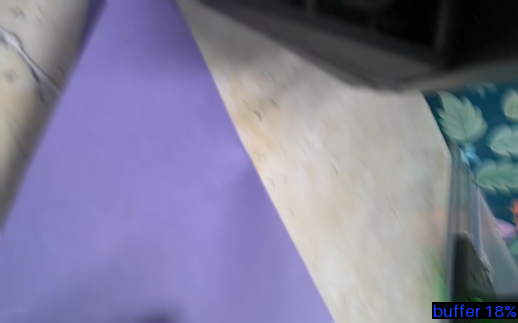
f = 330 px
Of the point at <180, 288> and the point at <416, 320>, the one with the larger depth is the point at <416, 320>.
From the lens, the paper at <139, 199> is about 9 centimetres away.
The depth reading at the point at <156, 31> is 11 centimetres.
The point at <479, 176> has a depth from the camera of 56 centimetres.
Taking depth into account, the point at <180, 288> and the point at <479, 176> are 58 centimetres apart.
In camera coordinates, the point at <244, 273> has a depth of 12 centimetres.
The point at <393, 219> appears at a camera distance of 27 centimetres.
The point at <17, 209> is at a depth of 7 centimetres.
